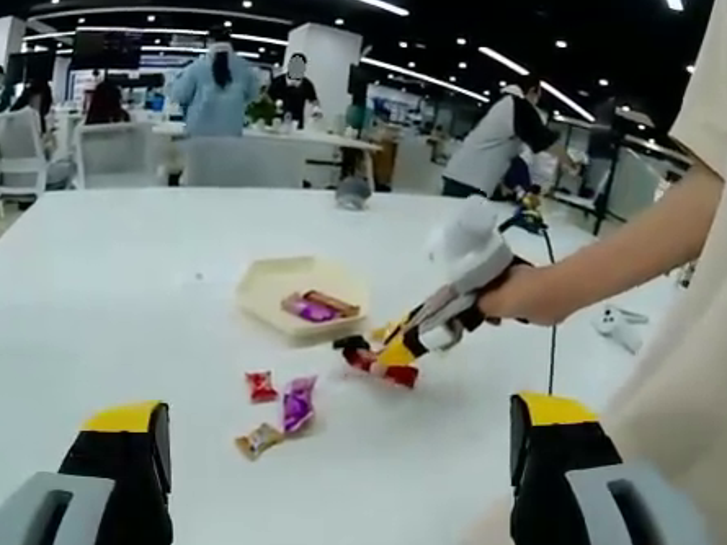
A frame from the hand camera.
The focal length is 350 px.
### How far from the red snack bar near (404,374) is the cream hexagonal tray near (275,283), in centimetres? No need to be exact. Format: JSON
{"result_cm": 28}

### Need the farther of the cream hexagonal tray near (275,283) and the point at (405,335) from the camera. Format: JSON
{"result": "cream hexagonal tray near (275,283)"}

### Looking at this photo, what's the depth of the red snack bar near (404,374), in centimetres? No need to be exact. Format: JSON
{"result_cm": 40}

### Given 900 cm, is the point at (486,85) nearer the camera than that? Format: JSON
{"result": true}

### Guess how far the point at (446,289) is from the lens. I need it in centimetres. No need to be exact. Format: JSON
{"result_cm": 35}

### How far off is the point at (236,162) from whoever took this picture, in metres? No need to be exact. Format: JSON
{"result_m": 1.15}

